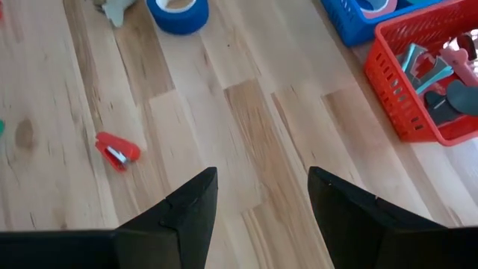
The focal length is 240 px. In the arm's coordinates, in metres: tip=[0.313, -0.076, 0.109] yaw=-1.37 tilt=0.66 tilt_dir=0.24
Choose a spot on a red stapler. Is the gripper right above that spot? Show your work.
Red stapler: pixel (120, 152)
Where the gripper would land: (258, 194)
Error right in the image ≈ -0.124 m
Error up in the image ≈ 0.036 m
Image right, in the arm's axes = (cos(yaw), sin(yaw)) = (cos(-1.37), sin(-1.37)) = (0.199, -0.980)
Image up, in the arm's axes = (-sin(yaw), cos(yaw)) = (0.980, 0.199)
Move = error right × image right + error up × image up = -0.124 × (0.199, -0.980) + 0.036 × (0.980, 0.199) = (0.011, 0.129) m
Goal = tip + move = (0.313, -0.076) + (0.011, 0.129) = (0.324, 0.053) m
Distance to move = √(0.011² + 0.129²) = 0.129 m
Lined up (within 0.02 m)? 0.129 ≥ 0.02, so no
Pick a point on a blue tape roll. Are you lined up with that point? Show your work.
Blue tape roll: pixel (183, 22)
Where the gripper would land: (258, 194)
Error right in the image ≈ -0.075 m
Error up in the image ≈ 0.169 m
Image right, in the arm's axes = (cos(yaw), sin(yaw)) = (cos(-1.37), sin(-1.37)) = (0.199, -0.980)
Image up, in the arm's axes = (-sin(yaw), cos(yaw)) = (0.980, 0.199)
Move = error right × image right + error up × image up = -0.075 × (0.199, -0.980) + 0.169 × (0.980, 0.199) = (0.151, 0.107) m
Goal = tip + move = (0.313, -0.076) + (0.151, 0.107) = (0.464, 0.031) m
Distance to move = √(0.151² + 0.107²) = 0.185 m
Lined up (within 0.02 m)? 0.185 ≥ 0.02, so no
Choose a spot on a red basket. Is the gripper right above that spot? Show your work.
Red basket: pixel (426, 27)
Where the gripper would land: (258, 194)
Error right in the image ≈ 0.162 m
Error up in the image ≈ 0.152 m
Image right, in the arm's axes = (cos(yaw), sin(yaw)) = (cos(-1.37), sin(-1.37)) = (0.199, -0.980)
Image up, in the arm's axes = (-sin(yaw), cos(yaw)) = (0.980, 0.199)
Move = error right × image right + error up × image up = 0.162 × (0.199, -0.980) + 0.152 × (0.980, 0.199) = (0.181, -0.129) m
Goal = tip + move = (0.313, -0.076) + (0.181, -0.129) = (0.494, -0.205) m
Distance to move = √(0.181² + (-0.129)²) = 0.222 m
Lined up (within 0.02 m)? 0.222 ≥ 0.02, so no
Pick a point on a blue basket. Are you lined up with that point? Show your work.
Blue basket: pixel (354, 26)
Where the gripper would land: (258, 194)
Error right in the image ≈ 0.092 m
Error up in the image ≈ 0.151 m
Image right, in the arm's axes = (cos(yaw), sin(yaw)) = (cos(-1.37), sin(-1.37)) = (0.199, -0.980)
Image up, in the arm's axes = (-sin(yaw), cos(yaw)) = (0.980, 0.199)
Move = error right × image right + error up × image up = 0.092 × (0.199, -0.980) + 0.151 × (0.980, 0.199) = (0.166, -0.060) m
Goal = tip + move = (0.313, -0.076) + (0.166, -0.060) = (0.479, -0.136) m
Distance to move = √(0.166² + (-0.060)²) = 0.177 m
Lined up (within 0.02 m)? 0.177 ≥ 0.02, so no
